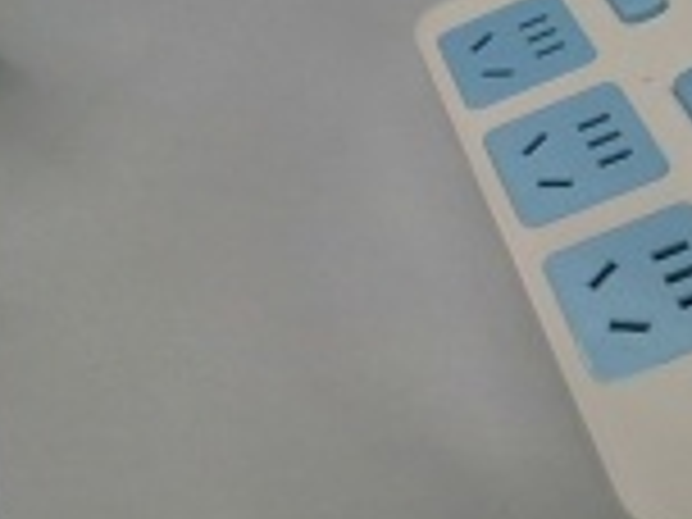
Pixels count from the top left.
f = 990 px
Q1. Which one is less deep in the scene, the spot at pixel (371, 357) or the strip located at (666, 243)?
A1. the strip located at (666, 243)

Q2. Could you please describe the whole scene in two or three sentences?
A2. A pale power strip with blue socket panels lies at an angle along the right side of the photo, partly cut off by the edge. The rest of the view is a plain grey surface, and the picture is slightly blurry.

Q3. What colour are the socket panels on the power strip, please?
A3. The socket panels are blue.

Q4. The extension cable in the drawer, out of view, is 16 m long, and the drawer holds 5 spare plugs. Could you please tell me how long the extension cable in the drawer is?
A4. The extension cable in the drawer is 16 m long.

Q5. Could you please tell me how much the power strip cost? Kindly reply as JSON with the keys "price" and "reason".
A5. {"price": null, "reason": "I can't tell the price of the power strip from a photo."}

Q6. Give me the range from the camera to the spot at pixel (293, 484). In m, please.
A6. approximately 0.233 m

Q7. From where this photo was taken, how far away is the spot at pixel (138, 471)? In m, please.
A7. approximately 0.252 m

